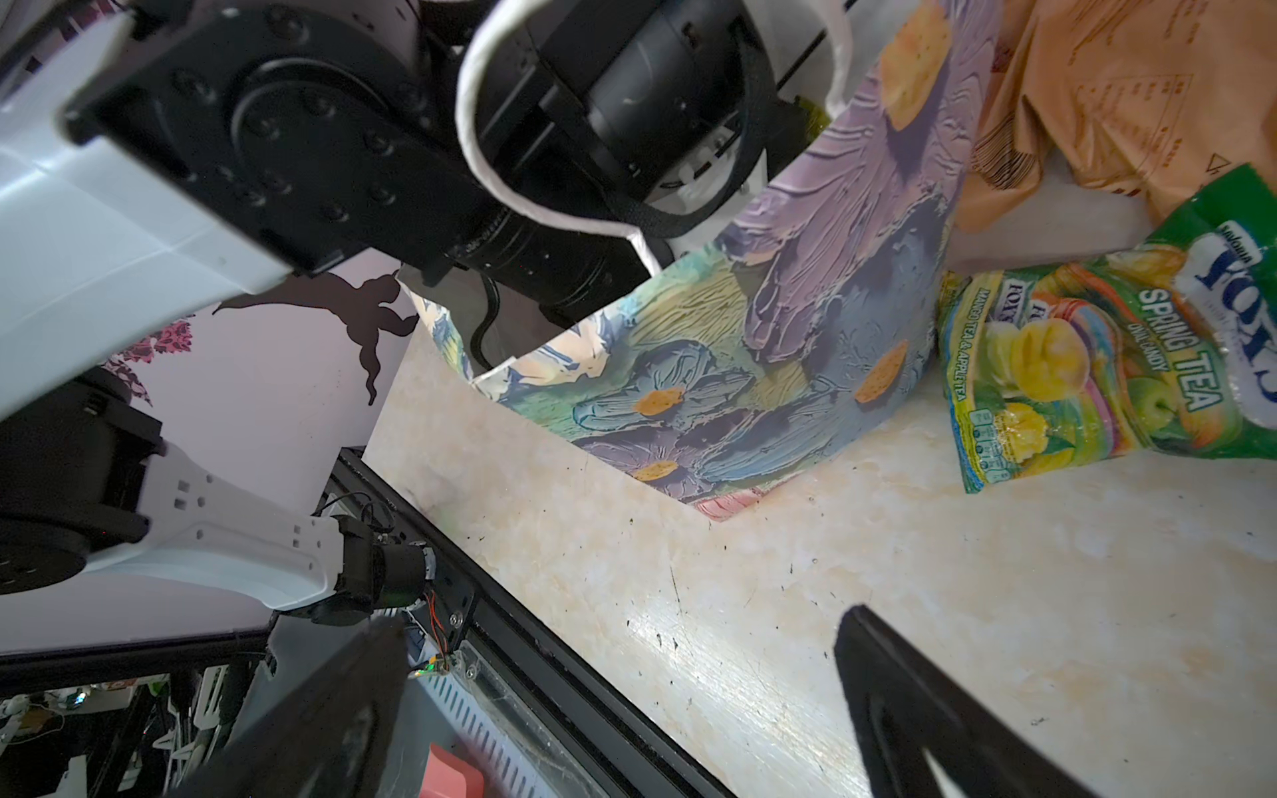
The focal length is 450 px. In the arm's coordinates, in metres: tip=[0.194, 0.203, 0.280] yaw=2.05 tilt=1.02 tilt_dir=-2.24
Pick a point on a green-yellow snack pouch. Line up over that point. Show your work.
Green-yellow snack pouch: at (1106, 356)
Where the gripper would land: (839, 605)
Gap right in the picture: about 0.157 m
Gap up in the picture: about 0.110 m
Picture right, in the arm's axes = (cos(yaw), sin(yaw)) = (cos(2.05), sin(2.05)) = (-0.461, 0.887)
Picture up, in the arm's axes = (-sin(yaw), cos(yaw)) = (-0.887, -0.461)
Move = gap right * picture right + gap up * picture up = 0.157 * (-0.461, 0.887) + 0.110 * (-0.887, -0.461) = (-0.170, 0.089) m
Goal = tip + move = (0.194, 0.203) + (-0.170, 0.089) = (0.024, 0.292) m
Length of the move = sqrt((-0.170)^2 + 0.089^2) = 0.192 m
Lined up to begin with (within 0.02 m)? 0.192 >= 0.02, so no
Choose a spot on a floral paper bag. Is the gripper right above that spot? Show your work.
Floral paper bag: at (715, 384)
Where the gripper would land: (839, 605)
Gap right in the picture: about 0.006 m (measured parallel to the ground, though from here the point appears left of the landing spot)
Gap up in the picture: about 0.075 m
Picture right, in the arm's axes = (cos(yaw), sin(yaw)) = (cos(2.05), sin(2.05)) = (-0.461, 0.887)
Picture up, in the arm's axes = (-sin(yaw), cos(yaw)) = (-0.887, -0.461)
Move = gap right * picture right + gap up * picture up = 0.006 * (-0.461, 0.887) + 0.075 * (-0.887, -0.461) = (-0.069, -0.029) m
Goal = tip + move = (0.194, 0.203) + (-0.069, -0.029) = (0.125, 0.174) m
Length of the move = sqrt((-0.069)^2 + (-0.029)^2) = 0.075 m
Lined up (within 0.02 m)? 0.075 >= 0.02, so no
